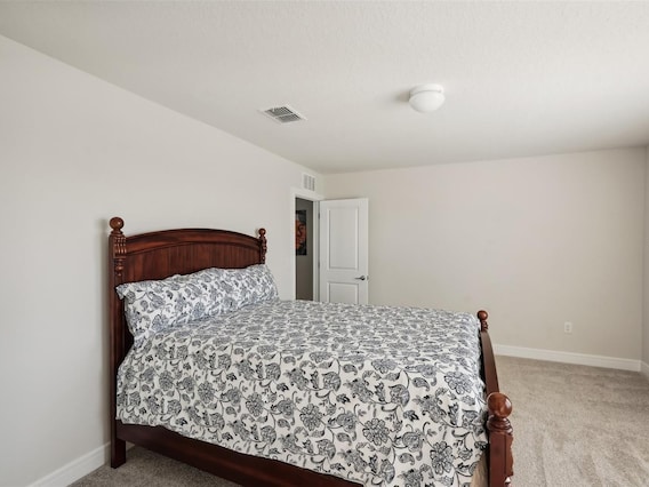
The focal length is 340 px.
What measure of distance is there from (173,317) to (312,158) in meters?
2.56

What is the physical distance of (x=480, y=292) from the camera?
428 centimetres

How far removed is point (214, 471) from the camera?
1.84 m

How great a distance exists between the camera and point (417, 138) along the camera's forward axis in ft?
10.9

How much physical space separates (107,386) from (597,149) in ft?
16.2

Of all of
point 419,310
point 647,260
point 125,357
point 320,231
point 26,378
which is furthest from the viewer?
point 320,231

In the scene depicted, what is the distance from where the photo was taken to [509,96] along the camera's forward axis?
2.35 meters

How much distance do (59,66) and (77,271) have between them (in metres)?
1.17

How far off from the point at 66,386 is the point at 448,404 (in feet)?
6.78

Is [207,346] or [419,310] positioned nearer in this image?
[207,346]

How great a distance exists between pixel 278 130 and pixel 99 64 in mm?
1432

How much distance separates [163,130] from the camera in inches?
102

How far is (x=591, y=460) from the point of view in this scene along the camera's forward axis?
2142mm

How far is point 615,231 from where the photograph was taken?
12.1 feet

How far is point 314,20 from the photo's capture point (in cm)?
155

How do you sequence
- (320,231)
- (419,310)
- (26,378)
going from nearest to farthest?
(26,378)
(419,310)
(320,231)

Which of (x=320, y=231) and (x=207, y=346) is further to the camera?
(x=320, y=231)

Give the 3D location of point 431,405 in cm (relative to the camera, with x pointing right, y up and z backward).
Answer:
(44, -66, -140)

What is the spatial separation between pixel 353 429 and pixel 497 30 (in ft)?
6.36

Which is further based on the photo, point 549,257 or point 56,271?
point 549,257

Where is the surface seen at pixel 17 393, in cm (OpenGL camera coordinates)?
(-157, -77, -177)

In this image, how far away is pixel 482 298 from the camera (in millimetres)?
4267

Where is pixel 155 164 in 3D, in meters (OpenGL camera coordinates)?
(-1.23, 0.58, -2.53)
